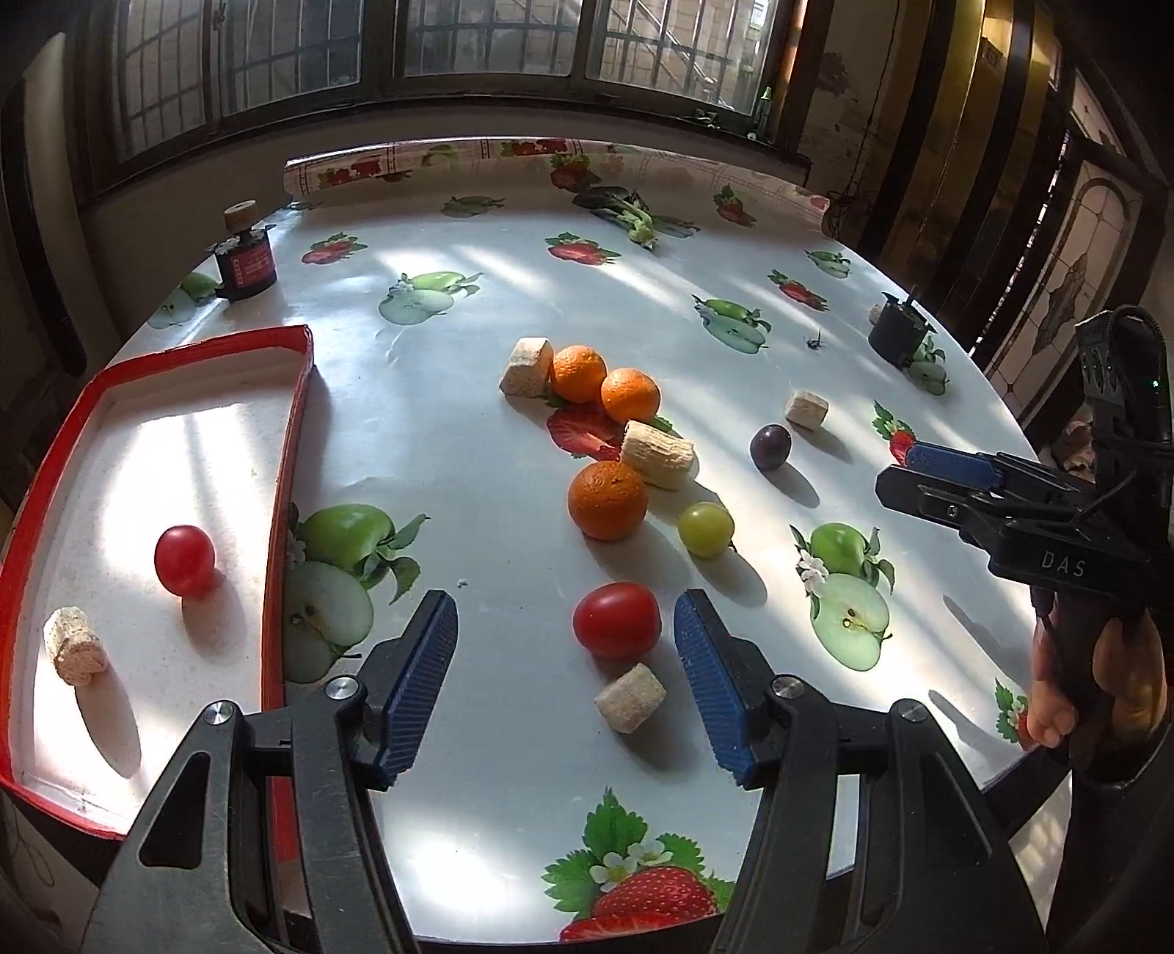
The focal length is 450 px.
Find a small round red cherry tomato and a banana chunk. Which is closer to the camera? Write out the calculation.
Small round red cherry tomato: pixel (617, 617), depth: about 16.3 cm
Banana chunk: pixel (662, 459), depth: about 22.2 cm
Comparison: 16.3 < 22.2
Answer: small round red cherry tomato
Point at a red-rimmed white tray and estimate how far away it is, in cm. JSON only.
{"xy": [181, 435], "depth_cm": 21.0}
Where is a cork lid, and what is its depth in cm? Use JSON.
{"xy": [242, 216], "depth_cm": 27.7}
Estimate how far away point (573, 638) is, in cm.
18.1
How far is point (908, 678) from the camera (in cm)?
17.5
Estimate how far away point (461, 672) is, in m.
0.17
